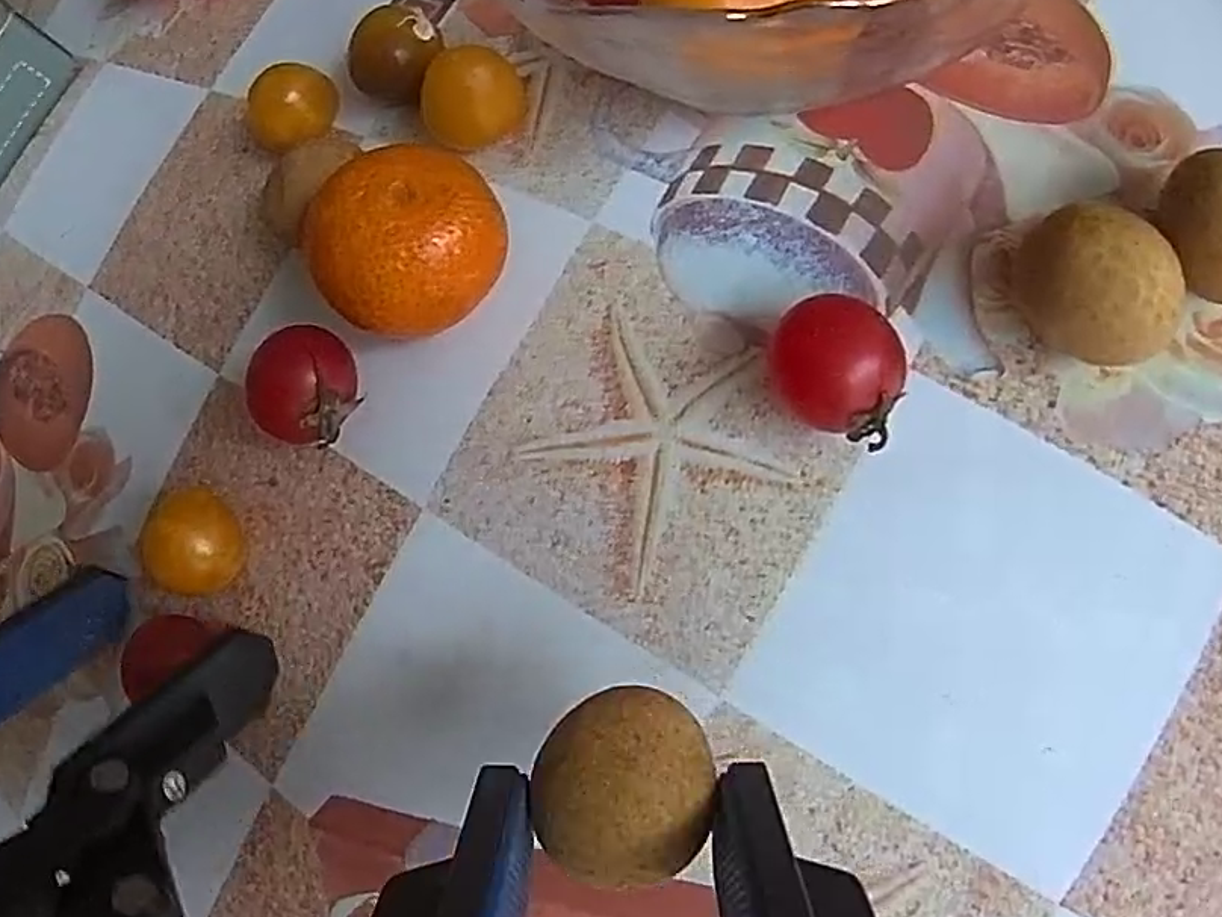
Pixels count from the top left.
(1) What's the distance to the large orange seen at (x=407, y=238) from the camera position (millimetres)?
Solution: Approx. 147mm
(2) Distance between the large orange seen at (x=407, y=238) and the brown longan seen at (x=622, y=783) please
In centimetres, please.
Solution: Approx. 9.7cm
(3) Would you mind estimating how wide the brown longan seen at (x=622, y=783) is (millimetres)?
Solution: Approx. 22mm
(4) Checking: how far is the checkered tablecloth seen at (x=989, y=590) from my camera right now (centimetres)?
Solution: Approx. 13.9cm
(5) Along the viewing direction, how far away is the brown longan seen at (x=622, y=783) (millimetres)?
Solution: Approx. 107mm
